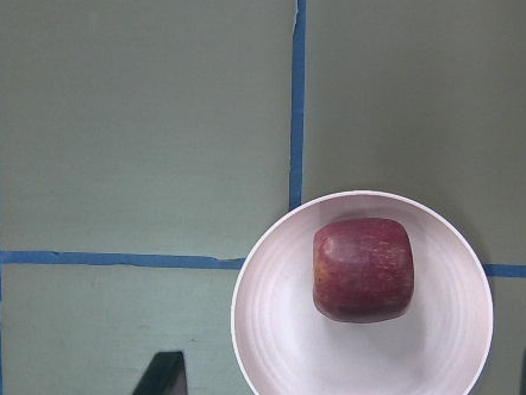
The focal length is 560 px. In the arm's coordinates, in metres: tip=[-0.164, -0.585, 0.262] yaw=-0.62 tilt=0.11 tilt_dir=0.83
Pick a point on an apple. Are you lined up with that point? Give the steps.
Apple: pixel (362, 256)
Going straight down, the gripper lands at: (333, 259)
Gap right in the image ≈ 0.019 m
Gap up in the image ≈ 0.001 m
Image right, in the arm's axes = (cos(yaw), sin(yaw)) = (cos(-0.62), sin(-0.62)) = (0.814, -0.581)
Image up, in the arm's axes = (-sin(yaw), cos(yaw)) = (0.581, 0.814)
Move = gap right * image right + gap up * image up = 0.019 * (0.814, -0.581) + 0.001 * (0.581, 0.814) = (0.016, -0.010) m
Goal = tip + move = (-0.164, -0.585) + (0.016, -0.010) = (-0.148, -0.595) m
Length of the move = sqrt(0.016^2 + (-0.010)^2) = 0.019 m
Lined up (within 0.02 m)? 0.019 < 0.02, so yes
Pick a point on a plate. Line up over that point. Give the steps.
Plate: pixel (348, 384)
Going straight down, the gripper lands at: (333, 259)
Gap right in the image ≈ 0.012 m
Gap up in the image ≈ -0.113 m
Image right, in the arm's axes = (cos(yaw), sin(yaw)) = (cos(-0.62), sin(-0.62)) = (0.814, -0.581)
Image up, in the arm's axes = (-sin(yaw), cos(yaw)) = (0.581, 0.814)
Move = gap right * image right + gap up * image up = 0.012 * (0.814, -0.581) + (-0.113) * (0.581, 0.814) = (-0.056, -0.099) m
Goal = tip + move = (-0.164, -0.585) + (-0.056, -0.099) = (-0.220, -0.684) m
Length of the move = sqrt((-0.056)^2 + (-0.099)^2) = 0.114 m
Lined up to begin with (within 0.02 m)? 0.114 >= 0.02, so no
